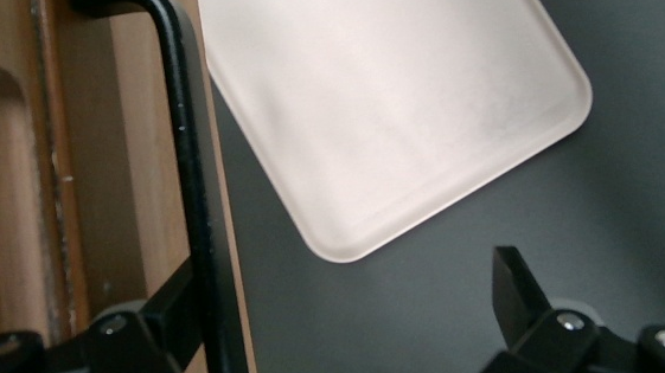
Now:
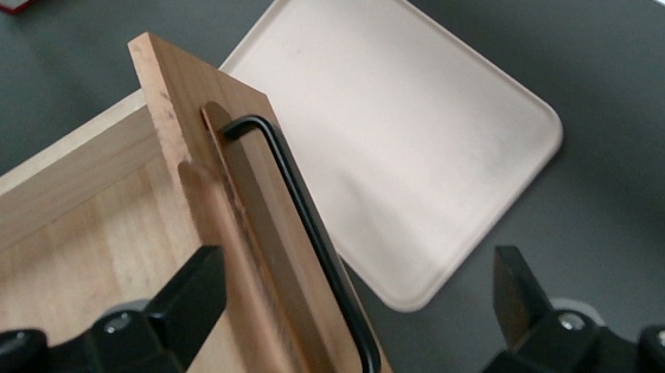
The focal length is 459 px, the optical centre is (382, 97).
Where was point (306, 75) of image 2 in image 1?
out of view
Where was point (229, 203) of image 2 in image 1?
moved
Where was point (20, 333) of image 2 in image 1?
on the gripper
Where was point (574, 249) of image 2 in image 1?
[548, 246]
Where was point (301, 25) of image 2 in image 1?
out of view
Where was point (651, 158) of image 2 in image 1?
out of view
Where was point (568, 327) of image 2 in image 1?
on the gripper
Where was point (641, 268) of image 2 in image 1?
[610, 285]
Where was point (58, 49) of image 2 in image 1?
out of view
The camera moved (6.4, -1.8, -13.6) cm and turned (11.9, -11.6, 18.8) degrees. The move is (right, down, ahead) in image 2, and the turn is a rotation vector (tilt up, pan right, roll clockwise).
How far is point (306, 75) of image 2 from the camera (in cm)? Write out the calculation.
Match in image 1: out of view, so can't triangulate
Estimated depth ≈ 56.8 cm
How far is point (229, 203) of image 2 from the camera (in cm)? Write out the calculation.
Match in image 1: it moved, so can't triangulate
Estimated depth ≈ 19.0 cm
